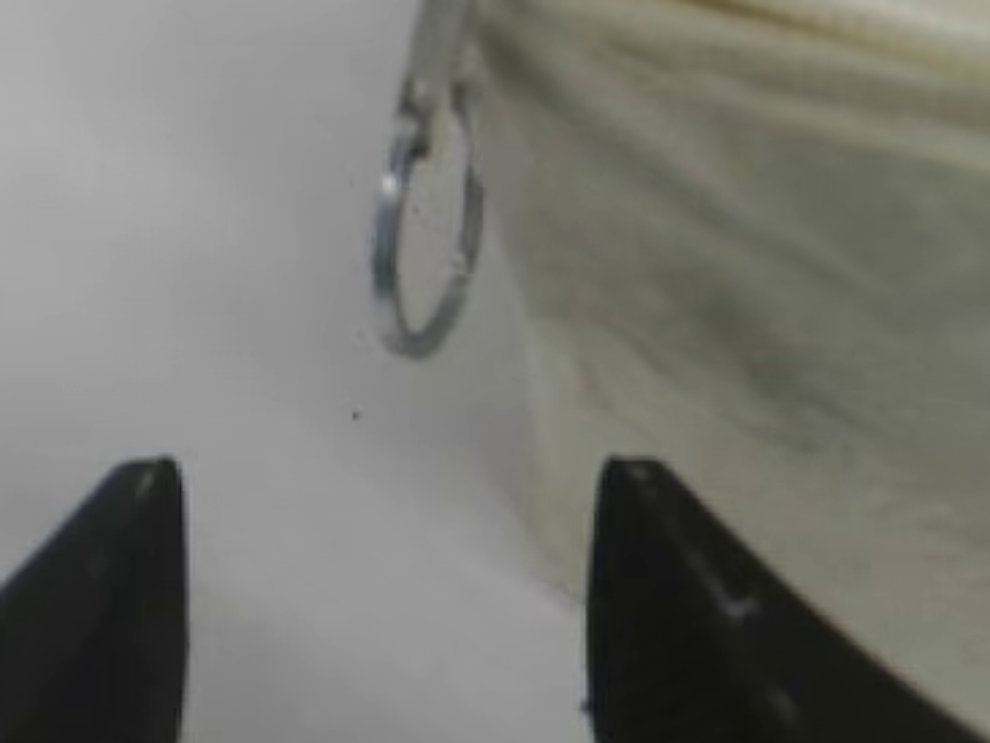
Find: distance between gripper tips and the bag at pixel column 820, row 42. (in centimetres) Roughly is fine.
6
